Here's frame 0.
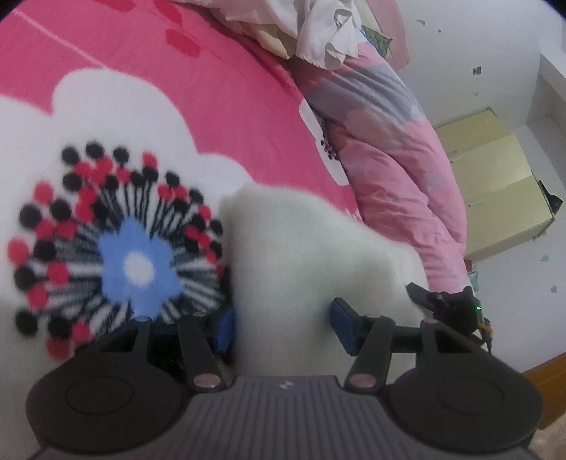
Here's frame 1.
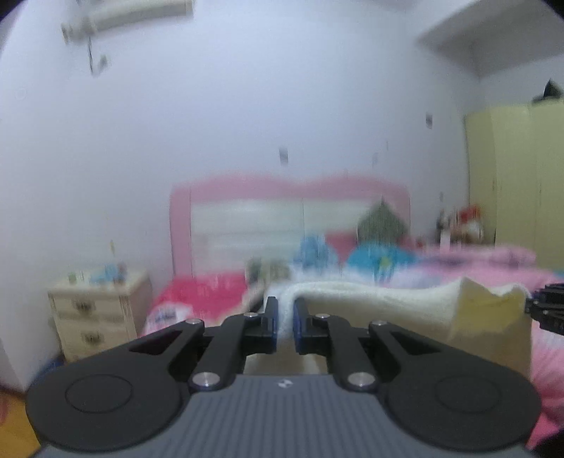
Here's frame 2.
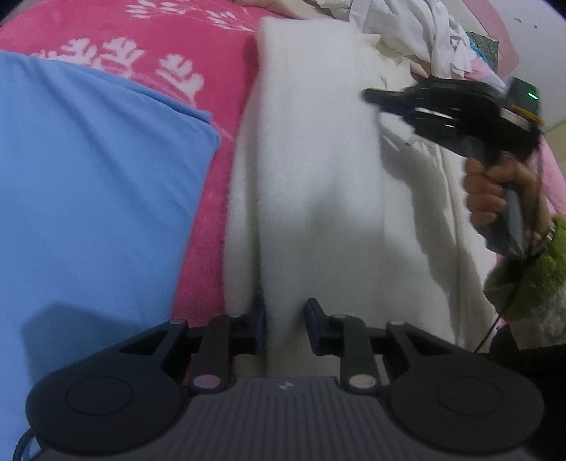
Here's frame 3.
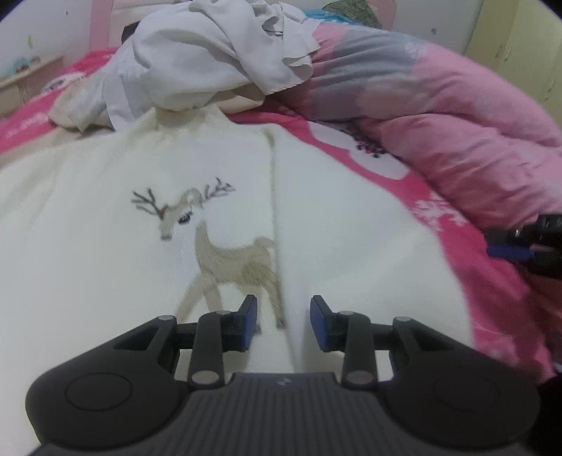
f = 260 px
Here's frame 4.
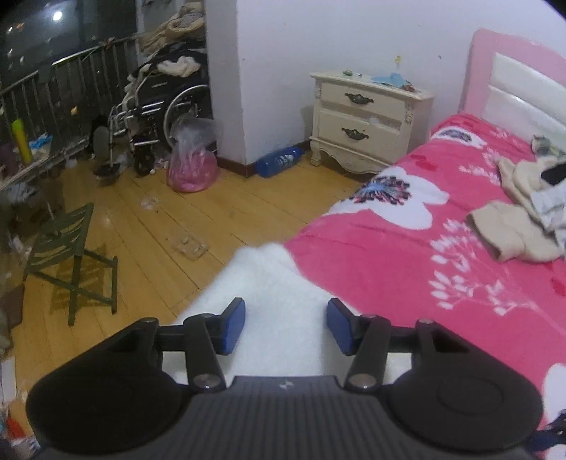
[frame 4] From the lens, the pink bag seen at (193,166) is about 134cm away.
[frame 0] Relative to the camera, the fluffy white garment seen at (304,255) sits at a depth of 15cm.
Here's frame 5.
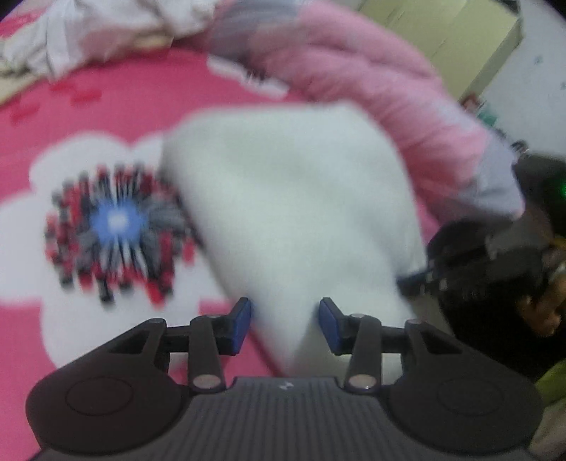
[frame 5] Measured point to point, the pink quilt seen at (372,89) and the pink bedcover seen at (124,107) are 39cm apart.
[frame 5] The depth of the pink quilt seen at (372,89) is 40cm.
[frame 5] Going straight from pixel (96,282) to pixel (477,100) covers 205cm.
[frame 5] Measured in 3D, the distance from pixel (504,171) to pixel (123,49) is 69cm.
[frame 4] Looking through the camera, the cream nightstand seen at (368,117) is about 111cm away.
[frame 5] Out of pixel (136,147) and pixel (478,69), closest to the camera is pixel (136,147).
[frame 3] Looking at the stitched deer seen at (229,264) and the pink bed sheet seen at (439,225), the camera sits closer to the stitched deer.
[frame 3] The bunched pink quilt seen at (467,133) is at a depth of 28cm.
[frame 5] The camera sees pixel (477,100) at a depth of 125cm.
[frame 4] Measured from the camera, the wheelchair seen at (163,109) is 128cm away.
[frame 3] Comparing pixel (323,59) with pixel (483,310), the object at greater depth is pixel (323,59).
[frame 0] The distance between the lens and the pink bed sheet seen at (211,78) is 21cm.
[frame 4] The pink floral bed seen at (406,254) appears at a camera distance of 29cm.
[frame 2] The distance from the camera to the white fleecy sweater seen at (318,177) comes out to 19cm.
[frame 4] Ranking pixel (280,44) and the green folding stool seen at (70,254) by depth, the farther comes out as pixel (280,44).
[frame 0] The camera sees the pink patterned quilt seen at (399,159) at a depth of 45cm.
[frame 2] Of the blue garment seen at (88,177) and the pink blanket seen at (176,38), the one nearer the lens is the blue garment.
